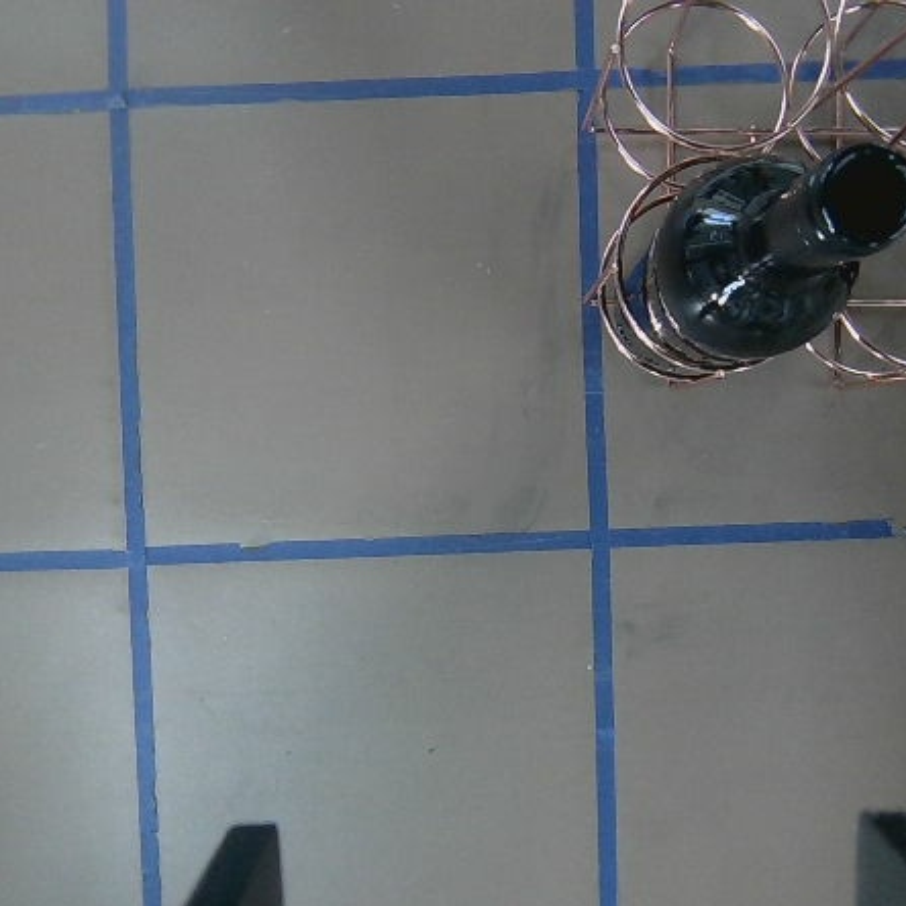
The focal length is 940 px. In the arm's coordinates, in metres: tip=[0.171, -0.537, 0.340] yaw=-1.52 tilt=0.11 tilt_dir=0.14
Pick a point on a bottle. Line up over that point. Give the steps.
Bottle: at (747, 274)
Spot straight below the gripper: (525, 611)
Offset right in the image: about 0.073 m
Offset up in the image: about 0.131 m
Image right, in the arm's axes = (cos(yaw), sin(yaw)) = (cos(-1.52), sin(-1.52)) = (0.051, -0.999)
Image up, in the arm's axes = (-sin(yaw), cos(yaw)) = (0.999, 0.051)
Move = offset right * image right + offset up * image up = 0.073 * (0.051, -0.999) + 0.131 * (0.999, 0.051) = (0.135, -0.066) m
Target = tip + move = (0.171, -0.537) + (0.135, -0.066) = (0.306, -0.603) m
Length of the move = sqrt(0.135^2 + (-0.066)^2) = 0.150 m
Lined up to begin with (within 0.02 m)? 0.150 >= 0.02, so no
